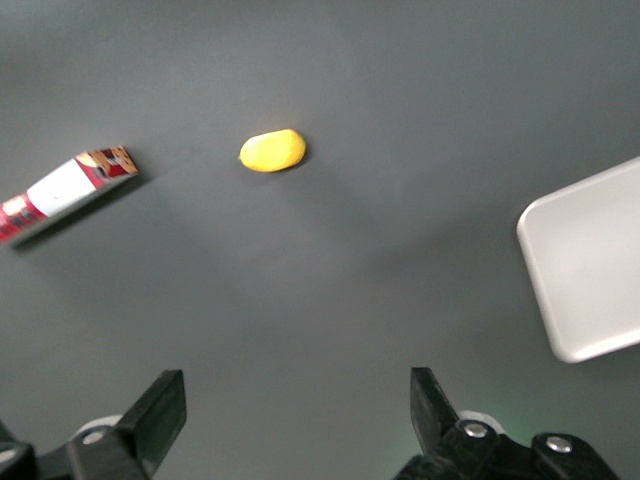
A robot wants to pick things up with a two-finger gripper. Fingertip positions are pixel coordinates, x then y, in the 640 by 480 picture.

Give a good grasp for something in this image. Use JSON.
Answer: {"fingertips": [[268, 125], [279, 176]]}

